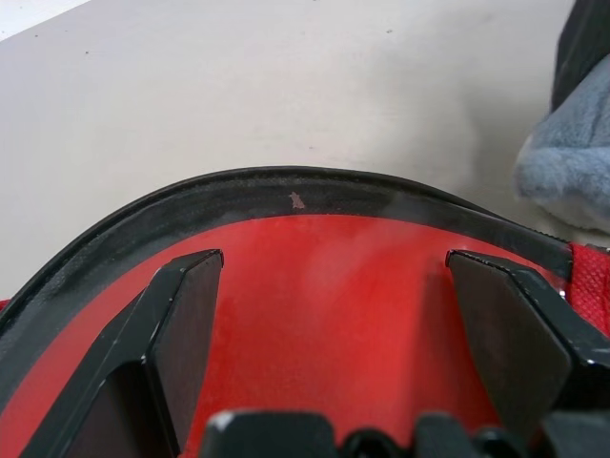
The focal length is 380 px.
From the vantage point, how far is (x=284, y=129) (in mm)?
176

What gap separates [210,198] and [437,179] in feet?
0.286

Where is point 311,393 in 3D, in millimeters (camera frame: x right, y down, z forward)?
(1, 43, 98)

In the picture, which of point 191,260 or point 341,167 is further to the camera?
point 341,167

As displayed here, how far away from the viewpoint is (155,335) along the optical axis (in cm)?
6.3

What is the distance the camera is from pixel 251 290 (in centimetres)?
11.5

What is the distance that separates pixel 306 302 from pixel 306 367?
0.061 feet

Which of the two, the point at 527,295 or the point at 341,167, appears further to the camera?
the point at 341,167

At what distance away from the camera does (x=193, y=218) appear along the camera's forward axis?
0.139 meters

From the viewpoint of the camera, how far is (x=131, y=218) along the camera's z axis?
0.140 meters

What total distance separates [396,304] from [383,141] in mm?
78

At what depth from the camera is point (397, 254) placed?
0.386ft

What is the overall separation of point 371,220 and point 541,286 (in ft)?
0.199

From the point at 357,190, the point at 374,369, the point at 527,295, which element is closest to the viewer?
the point at 527,295

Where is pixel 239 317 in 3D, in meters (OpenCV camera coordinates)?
(-0.019, 0.025, 0.110)

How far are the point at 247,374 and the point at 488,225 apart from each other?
85 mm

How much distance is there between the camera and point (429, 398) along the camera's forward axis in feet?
0.303

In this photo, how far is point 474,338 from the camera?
91 millimetres

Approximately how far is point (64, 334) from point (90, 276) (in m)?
0.021

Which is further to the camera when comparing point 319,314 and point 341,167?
point 341,167

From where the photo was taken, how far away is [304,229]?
129mm

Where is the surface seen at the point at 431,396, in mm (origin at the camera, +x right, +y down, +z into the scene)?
(31, 41, 92)

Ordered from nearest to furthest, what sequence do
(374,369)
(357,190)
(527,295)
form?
(527,295) < (374,369) < (357,190)
